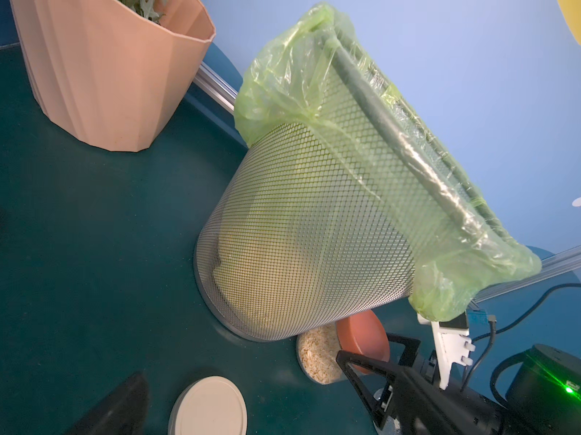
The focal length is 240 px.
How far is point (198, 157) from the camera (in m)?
0.44
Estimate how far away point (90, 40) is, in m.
0.22
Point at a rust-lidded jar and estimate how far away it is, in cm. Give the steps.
Location: (363, 338)
Opposite edges: (299, 364), (386, 334)
Size in pixels = √((386 - 299)² + (364 - 334)²) = 92 px
Physical size ≈ 12.2 cm
Distance from the camera = focal length × physical size / size in pixels = 240 × 12.2 / 92 = 31.8 cm
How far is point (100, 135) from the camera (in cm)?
30.9
